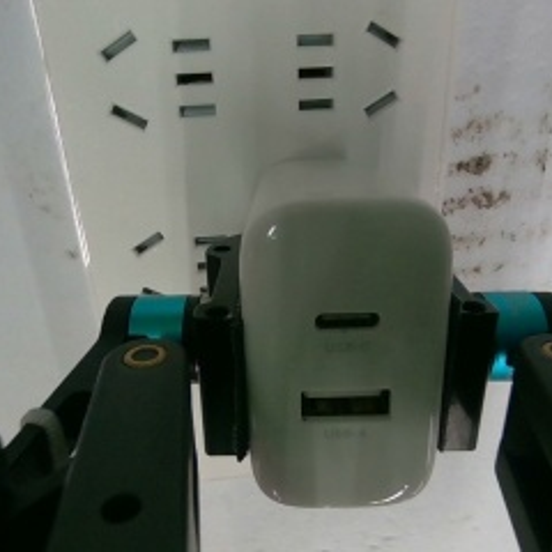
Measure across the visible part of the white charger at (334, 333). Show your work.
Actual span ~ 3.1 cm
Edge pixels: (244, 333), (445, 333)
Span in the image = 445 - 244 = 201 px
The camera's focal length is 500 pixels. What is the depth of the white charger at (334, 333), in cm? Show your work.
Depth = focal length * actual span / span in the image = 500 * 3.1 / 201 = 7.7 cm
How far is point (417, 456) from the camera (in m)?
0.085
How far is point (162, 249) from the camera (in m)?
0.117
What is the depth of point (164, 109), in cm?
10.4
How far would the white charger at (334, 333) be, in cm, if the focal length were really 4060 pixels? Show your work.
Depth = focal length * actual span / span in the image = 4060 * 3.1 / 201 = 62.6 cm
